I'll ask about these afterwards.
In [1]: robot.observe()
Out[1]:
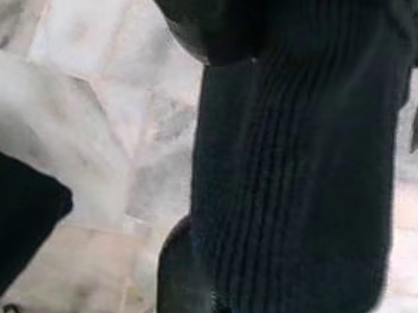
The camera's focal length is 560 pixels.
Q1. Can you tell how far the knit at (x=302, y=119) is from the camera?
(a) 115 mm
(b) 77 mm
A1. b

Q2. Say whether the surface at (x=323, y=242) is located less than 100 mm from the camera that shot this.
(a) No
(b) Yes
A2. b

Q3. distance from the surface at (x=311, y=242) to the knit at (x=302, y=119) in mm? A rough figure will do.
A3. 17 mm

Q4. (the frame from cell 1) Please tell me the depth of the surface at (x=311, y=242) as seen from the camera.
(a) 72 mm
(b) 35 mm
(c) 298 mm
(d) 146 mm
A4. a

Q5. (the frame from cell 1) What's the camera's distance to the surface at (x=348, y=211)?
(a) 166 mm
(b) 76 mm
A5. b

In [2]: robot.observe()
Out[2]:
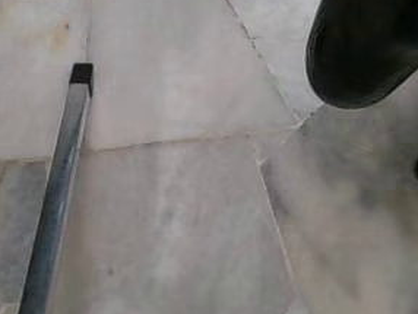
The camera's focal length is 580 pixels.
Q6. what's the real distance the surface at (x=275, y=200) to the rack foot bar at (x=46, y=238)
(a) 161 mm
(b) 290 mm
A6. b

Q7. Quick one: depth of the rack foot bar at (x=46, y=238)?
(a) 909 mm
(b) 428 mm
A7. b

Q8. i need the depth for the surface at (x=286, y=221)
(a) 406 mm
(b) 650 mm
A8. b

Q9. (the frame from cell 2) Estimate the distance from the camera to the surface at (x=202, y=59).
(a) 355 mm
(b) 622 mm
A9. b

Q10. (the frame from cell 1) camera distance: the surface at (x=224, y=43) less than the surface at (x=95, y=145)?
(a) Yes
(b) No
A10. a

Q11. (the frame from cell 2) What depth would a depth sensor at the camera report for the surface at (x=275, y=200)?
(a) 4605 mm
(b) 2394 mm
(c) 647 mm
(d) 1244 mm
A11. c

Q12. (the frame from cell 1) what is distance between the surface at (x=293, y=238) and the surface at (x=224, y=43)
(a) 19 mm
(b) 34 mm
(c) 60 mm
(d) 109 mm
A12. b

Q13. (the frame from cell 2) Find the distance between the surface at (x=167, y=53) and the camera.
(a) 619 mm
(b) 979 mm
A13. a

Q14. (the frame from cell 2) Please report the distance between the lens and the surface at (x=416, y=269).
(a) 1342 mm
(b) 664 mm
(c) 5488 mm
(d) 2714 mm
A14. b

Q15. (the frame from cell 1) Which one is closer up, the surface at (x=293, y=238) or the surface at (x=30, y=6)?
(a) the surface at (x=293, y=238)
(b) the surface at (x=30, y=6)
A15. a

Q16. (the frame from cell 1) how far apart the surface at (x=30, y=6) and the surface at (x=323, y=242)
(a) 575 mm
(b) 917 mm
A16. b

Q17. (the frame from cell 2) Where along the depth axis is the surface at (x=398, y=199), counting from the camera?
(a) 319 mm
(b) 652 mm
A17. b

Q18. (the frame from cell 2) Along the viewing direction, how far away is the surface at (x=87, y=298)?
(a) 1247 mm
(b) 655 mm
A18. b

